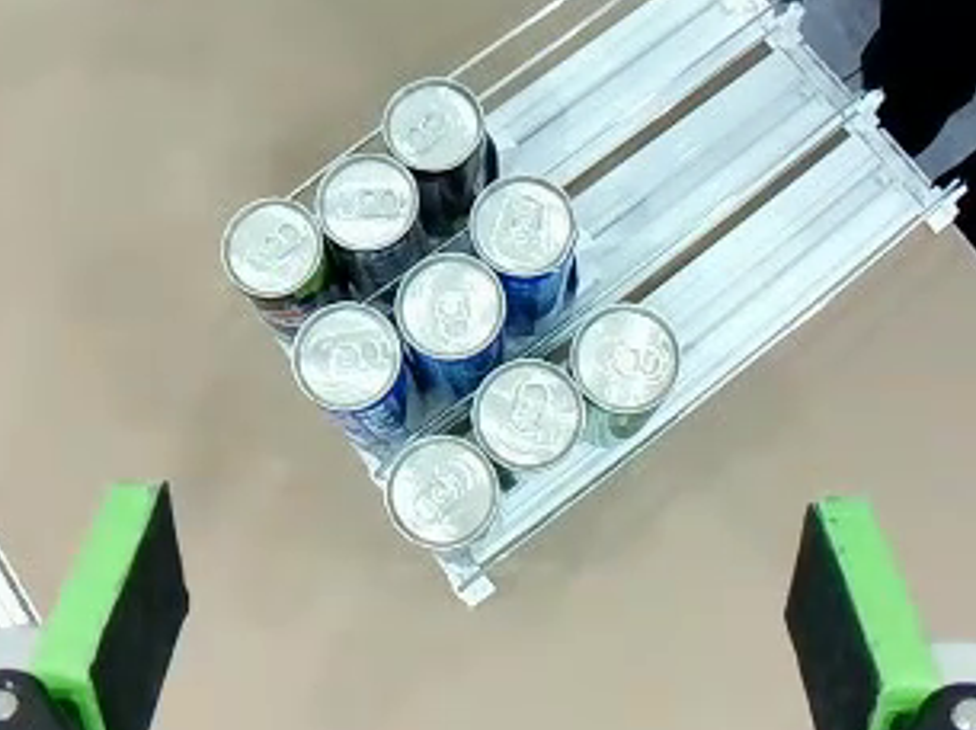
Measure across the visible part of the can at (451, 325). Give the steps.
Physical span ≈ 4.9 cm
Edges: (404, 341), (504, 308)
Span in the image = √((504 - 404)² + (341 - 308)²) = 105 px
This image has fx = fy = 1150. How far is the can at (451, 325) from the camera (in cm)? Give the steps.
Depth = focal length · physical span / span in the image = 1150 · 4.9 / 105 = 53.7 cm
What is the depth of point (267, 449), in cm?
65.7
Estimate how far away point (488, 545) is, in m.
0.625
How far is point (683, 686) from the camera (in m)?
0.600
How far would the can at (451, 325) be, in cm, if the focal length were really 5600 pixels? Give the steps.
Depth = focal length · physical span / span in the image = 5600 · 4.9 / 105 = 261.3 cm
